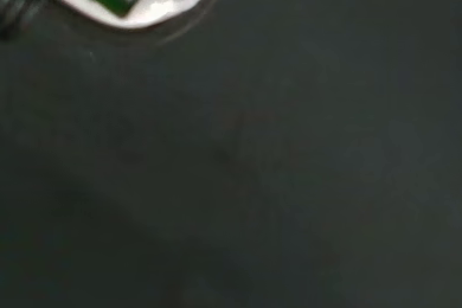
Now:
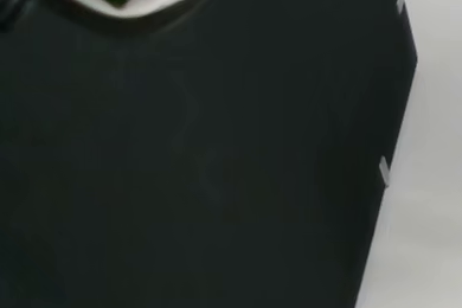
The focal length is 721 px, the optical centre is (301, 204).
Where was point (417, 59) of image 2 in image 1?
out of view
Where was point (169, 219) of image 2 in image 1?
[356, 205]
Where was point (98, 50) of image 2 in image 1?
[253, 55]
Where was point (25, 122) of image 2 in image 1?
[200, 141]
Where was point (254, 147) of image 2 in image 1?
[427, 114]
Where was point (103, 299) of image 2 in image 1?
[307, 295]
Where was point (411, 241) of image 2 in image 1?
out of view
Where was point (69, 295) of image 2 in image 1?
[274, 297]
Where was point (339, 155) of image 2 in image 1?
out of view
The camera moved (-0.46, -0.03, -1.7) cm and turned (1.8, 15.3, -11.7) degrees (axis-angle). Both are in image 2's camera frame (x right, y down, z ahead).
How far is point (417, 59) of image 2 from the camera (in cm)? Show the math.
Match in image 1: out of view, so can't triangulate
Depth by eye: about 113.2 cm
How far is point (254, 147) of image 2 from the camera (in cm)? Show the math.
Match in image 1: (427, 114)
Lens distortion: small
Without the rotation = (427, 114) rotated by (-1.8, -15.3, 11.7) degrees = (247, 145)
Shift in x = 247 - 254 = -7 px, too small to triangulate
Depth by eye: about 63.4 cm
